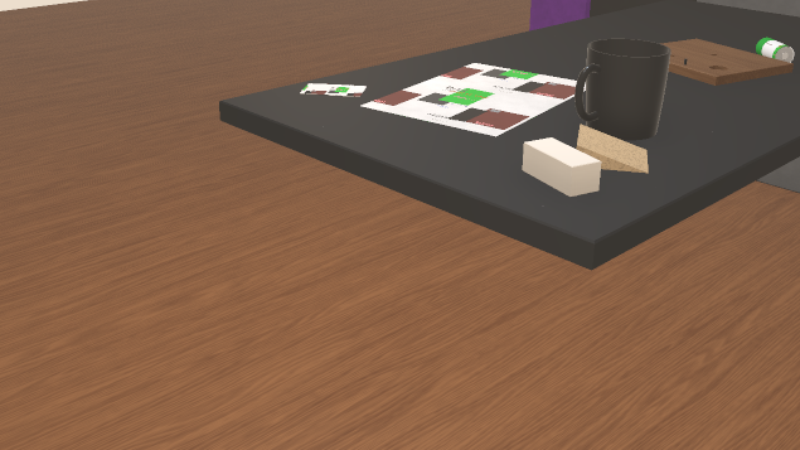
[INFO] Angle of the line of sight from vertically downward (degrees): 66
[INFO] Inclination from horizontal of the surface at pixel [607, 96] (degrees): 86
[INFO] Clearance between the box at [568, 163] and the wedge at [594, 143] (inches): 1
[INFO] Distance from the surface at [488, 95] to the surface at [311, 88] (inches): 10
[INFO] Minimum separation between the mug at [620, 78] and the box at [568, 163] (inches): 4
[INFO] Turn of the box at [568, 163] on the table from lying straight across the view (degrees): 62
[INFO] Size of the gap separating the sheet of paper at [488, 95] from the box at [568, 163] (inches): 4
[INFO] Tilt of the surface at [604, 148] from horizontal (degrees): 17
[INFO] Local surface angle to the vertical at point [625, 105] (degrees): 4
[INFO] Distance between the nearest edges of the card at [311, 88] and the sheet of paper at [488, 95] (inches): 1
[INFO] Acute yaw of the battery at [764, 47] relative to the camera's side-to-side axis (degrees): 83
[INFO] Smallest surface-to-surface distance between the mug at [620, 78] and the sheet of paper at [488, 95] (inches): 3
